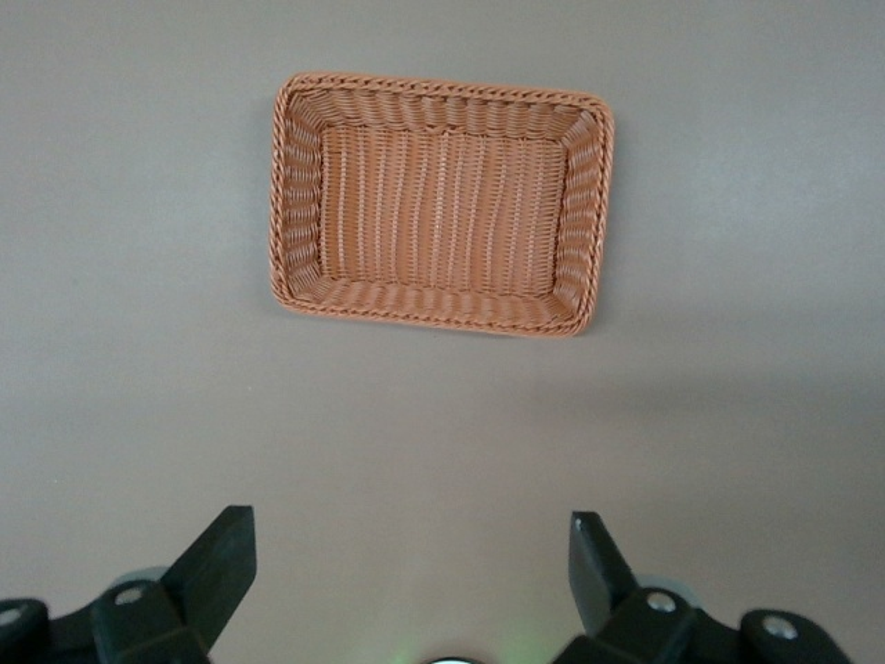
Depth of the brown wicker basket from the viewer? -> 60.3 centimeters
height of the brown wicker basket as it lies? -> 5.8 centimeters
